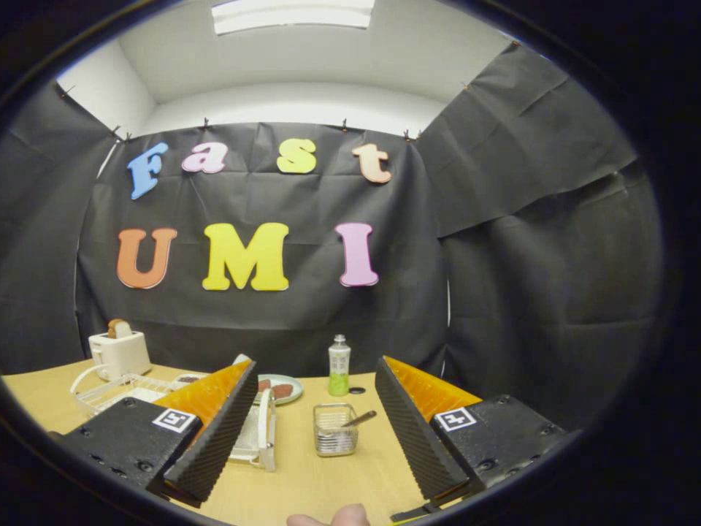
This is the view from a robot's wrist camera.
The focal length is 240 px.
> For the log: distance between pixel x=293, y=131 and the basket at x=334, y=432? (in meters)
~1.442 meters
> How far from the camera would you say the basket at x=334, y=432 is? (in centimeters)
The depth is 28.3 centimeters.
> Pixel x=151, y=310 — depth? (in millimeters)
Close to 668 millimeters.
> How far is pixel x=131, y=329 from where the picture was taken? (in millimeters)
Roughly 608 millimeters from the viewpoint.
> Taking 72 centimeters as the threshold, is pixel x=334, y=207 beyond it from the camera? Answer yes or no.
Yes.
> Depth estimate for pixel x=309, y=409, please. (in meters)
I'd estimate 0.462 meters.
